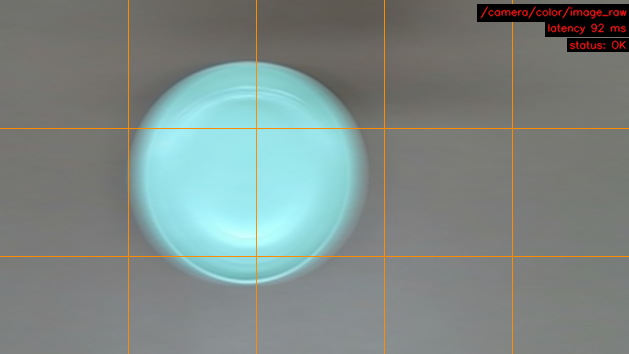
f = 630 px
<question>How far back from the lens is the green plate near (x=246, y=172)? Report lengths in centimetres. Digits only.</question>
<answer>57.7</answer>
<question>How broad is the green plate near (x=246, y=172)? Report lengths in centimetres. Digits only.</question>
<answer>19.8</answer>
